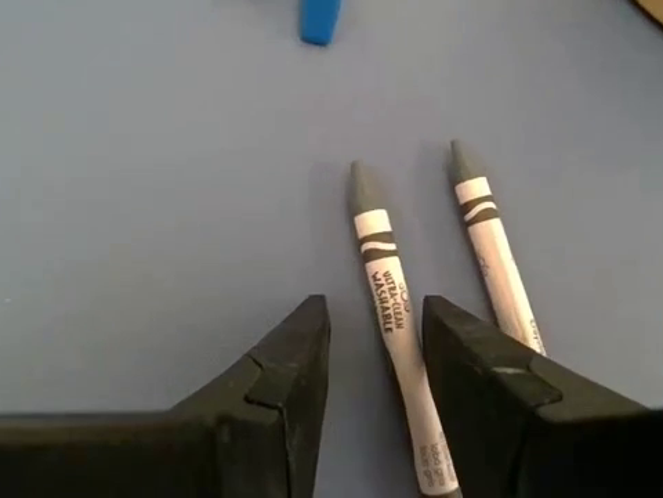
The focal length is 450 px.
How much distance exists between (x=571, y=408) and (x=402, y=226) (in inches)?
2.52

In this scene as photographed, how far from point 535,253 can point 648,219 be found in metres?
0.040

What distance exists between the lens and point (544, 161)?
12.7 centimetres

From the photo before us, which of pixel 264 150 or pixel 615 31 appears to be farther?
pixel 615 31

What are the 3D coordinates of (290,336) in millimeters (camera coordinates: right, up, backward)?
(-7, -16, -82)

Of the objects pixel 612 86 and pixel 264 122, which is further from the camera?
pixel 612 86

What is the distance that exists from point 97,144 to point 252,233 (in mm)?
41

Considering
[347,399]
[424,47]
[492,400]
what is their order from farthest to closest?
[424,47], [347,399], [492,400]

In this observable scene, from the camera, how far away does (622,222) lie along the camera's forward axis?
129 millimetres

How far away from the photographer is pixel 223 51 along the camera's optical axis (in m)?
0.114

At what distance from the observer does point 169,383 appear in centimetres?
9.8

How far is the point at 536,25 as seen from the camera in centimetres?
13.6

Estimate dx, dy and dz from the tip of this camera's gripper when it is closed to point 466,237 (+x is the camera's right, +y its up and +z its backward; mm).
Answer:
(25, 21, -9)

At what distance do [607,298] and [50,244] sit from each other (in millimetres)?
140

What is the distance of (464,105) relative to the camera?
0.412 ft

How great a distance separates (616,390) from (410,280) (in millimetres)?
63

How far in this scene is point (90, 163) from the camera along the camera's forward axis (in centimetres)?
10.3

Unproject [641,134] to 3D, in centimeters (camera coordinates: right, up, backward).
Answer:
(9.4, 3.4, -13.6)

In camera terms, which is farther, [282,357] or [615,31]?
[615,31]

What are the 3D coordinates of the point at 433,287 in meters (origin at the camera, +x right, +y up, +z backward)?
(0.026, -0.010, -0.114)

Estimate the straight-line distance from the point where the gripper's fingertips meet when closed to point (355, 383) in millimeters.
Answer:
15

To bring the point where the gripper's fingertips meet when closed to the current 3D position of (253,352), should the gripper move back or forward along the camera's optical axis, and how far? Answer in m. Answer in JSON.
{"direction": "back", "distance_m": 0.033}

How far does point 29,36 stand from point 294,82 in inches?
2.50

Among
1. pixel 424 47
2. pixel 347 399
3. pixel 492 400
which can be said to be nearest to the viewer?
pixel 492 400

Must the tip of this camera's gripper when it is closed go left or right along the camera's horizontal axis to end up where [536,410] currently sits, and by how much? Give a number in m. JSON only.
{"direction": "right", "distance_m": 0.017}

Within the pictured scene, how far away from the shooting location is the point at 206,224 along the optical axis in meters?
0.106

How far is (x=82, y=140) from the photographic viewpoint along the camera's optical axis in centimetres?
10.4
